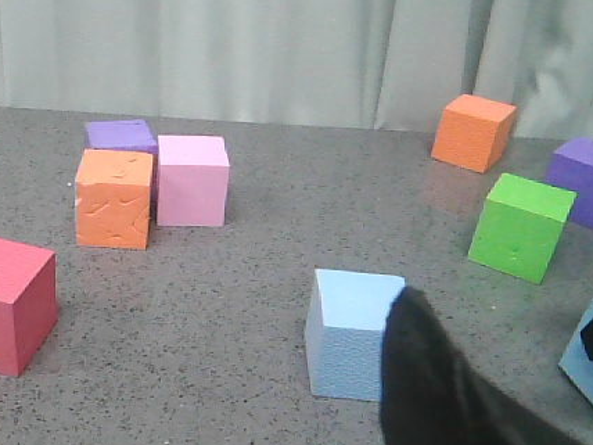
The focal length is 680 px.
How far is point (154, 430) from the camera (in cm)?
40.7
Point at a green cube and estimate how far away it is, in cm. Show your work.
Pixel: (524, 215)
Opposite edges: (505, 272), (536, 182)
Span in pixels = √((536 - 505)² + (272 - 182)²) = 95 px
Physical span ≈ 8.1 cm
Depth = focal length × physical span / span in pixels = 680 × 8.1 / 95 = 58.0 cm
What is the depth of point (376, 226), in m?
0.628
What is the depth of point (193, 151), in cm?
59.6
